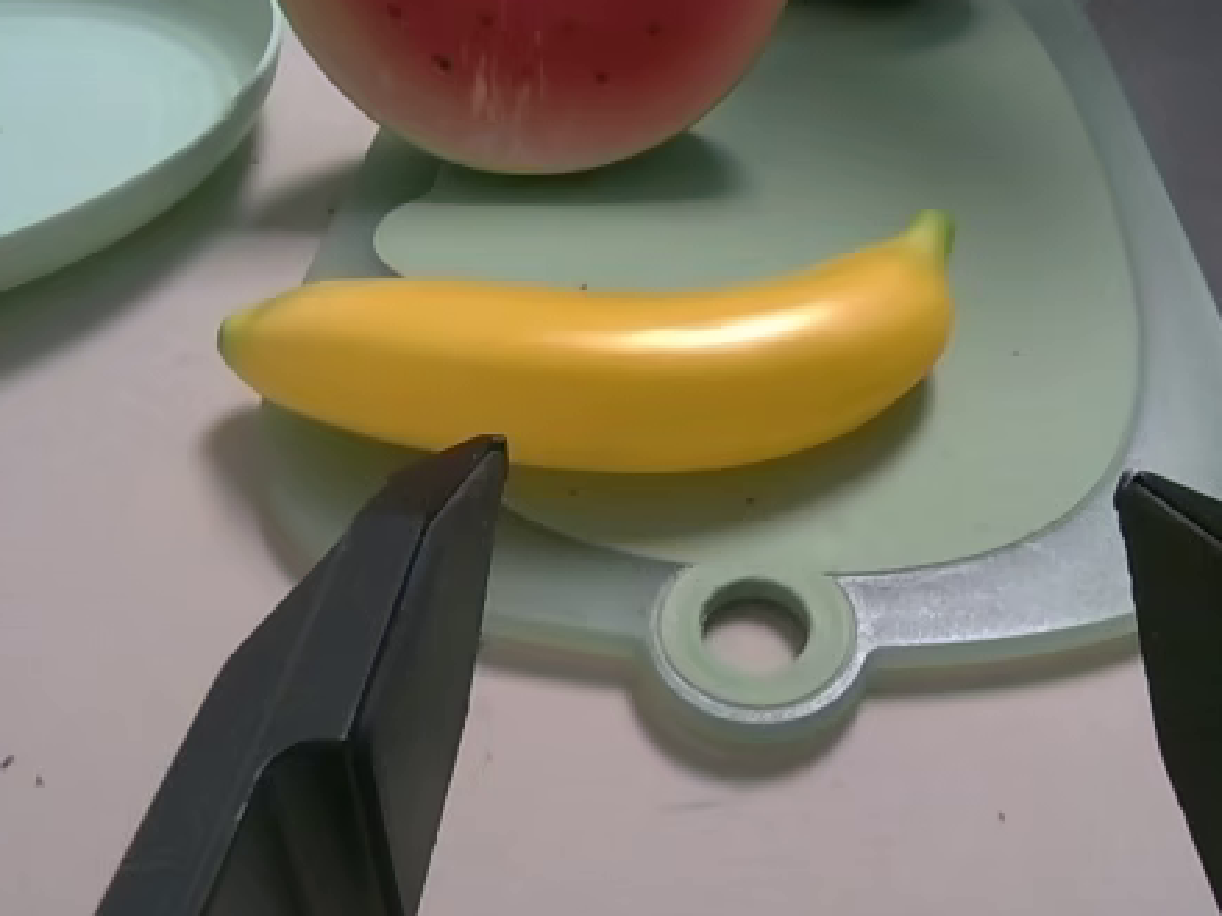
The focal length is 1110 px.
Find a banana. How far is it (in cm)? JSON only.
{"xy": [613, 382], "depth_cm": 19.3}
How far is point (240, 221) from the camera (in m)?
0.282
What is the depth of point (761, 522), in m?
0.203
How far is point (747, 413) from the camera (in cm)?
19.8
